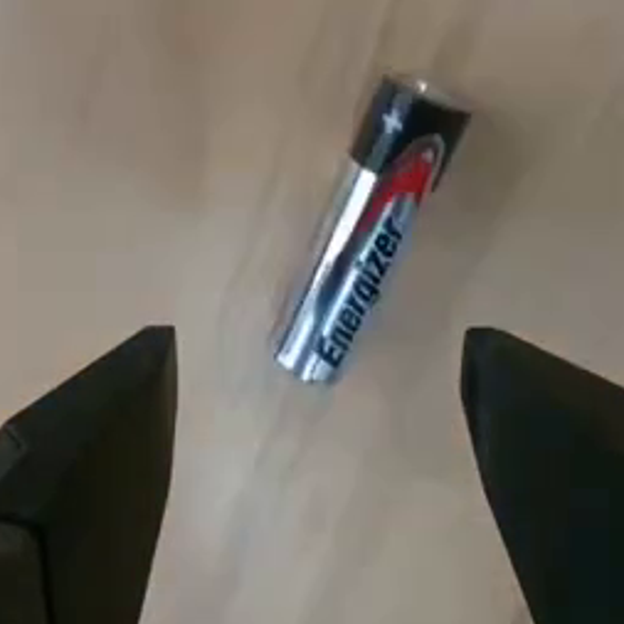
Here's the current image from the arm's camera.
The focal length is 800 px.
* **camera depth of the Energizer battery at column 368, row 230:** 12.5 cm
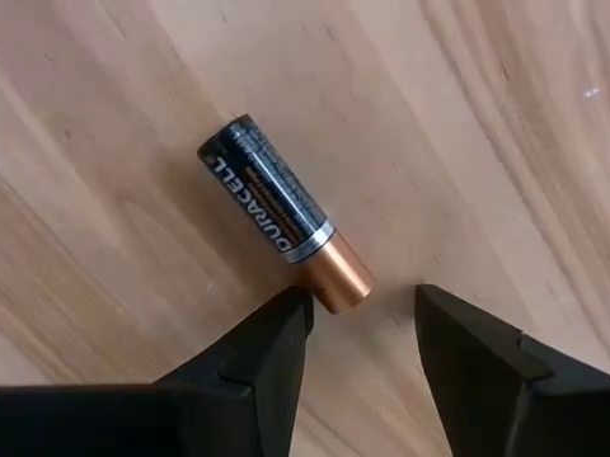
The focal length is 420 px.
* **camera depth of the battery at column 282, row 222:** 8.9 cm
